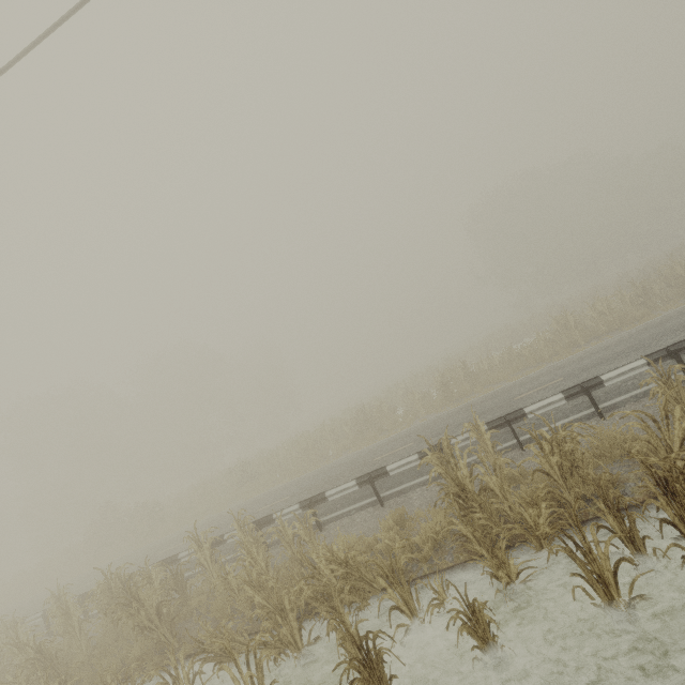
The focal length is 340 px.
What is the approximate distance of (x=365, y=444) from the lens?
61.5ft

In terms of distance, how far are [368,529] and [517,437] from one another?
4465 mm

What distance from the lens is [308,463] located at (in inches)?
829

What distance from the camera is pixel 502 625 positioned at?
525 cm

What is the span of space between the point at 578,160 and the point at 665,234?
45.0 ft

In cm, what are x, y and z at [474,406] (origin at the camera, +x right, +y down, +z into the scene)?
(561, 270, 1454)

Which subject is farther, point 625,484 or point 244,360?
point 244,360

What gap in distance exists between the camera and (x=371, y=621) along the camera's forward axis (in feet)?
20.5

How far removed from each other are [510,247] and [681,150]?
2217cm

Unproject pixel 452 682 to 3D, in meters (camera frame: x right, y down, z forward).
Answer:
(1.54, 4.77, 4.80)

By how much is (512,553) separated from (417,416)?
13464mm

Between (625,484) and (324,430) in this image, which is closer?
(625,484)

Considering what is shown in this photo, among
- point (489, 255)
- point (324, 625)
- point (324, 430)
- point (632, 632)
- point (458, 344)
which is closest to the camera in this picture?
point (632, 632)

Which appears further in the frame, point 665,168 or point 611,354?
point 665,168

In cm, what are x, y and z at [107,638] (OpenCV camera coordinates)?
(-621, 782, 905)

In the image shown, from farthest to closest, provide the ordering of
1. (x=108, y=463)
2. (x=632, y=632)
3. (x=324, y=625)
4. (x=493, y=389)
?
(x=108, y=463)
(x=493, y=389)
(x=324, y=625)
(x=632, y=632)

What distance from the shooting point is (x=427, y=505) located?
845cm
